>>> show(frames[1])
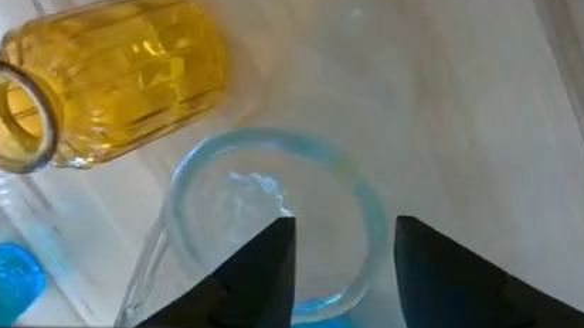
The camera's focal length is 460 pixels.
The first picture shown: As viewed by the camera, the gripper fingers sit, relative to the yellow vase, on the right.
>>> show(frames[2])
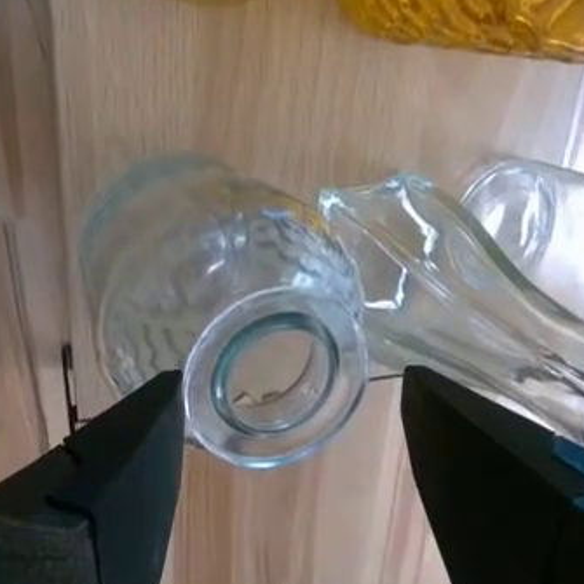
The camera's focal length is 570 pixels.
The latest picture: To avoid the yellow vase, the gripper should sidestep left.
